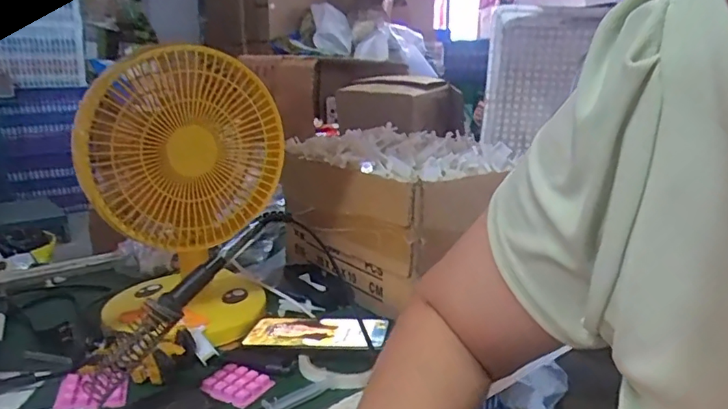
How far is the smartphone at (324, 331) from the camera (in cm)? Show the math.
Edges: (248, 332), (386, 334)
Real span across the line of sight: about 15.7 cm
Span in pixels = sqrt((386 - 248)^2 + (334 - 332)^2) = 138 px
Focal length: about 540 px
Distance = focal length * real span / span in pixels = 540 * 15.7 / 138 = 61.4 cm
